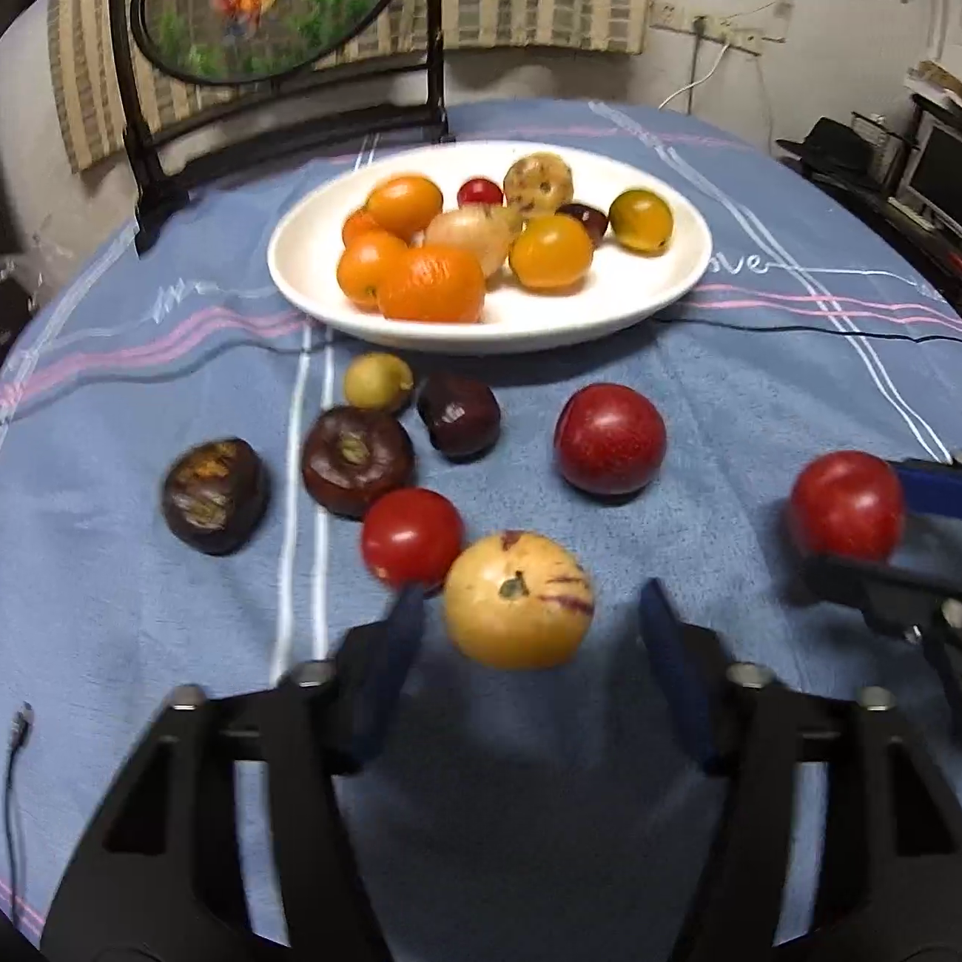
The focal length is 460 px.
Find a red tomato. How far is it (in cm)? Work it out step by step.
Position in the image: (412, 532)
Edges: (361, 534), (462, 541)
Span in the image = √((462 - 361)² + (541 - 534)²) = 101 px
Real span ≈ 3.0 cm
Depth = focal length · real span / span in the image = 460 · 3.0 / 101 = 13.7 cm
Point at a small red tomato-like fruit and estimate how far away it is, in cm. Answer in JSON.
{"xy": [848, 499], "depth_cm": 10.7}
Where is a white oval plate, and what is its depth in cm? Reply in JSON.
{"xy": [626, 285], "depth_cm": 22.9}
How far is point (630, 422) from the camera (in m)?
0.141
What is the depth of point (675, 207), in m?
0.249
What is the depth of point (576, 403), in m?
0.144
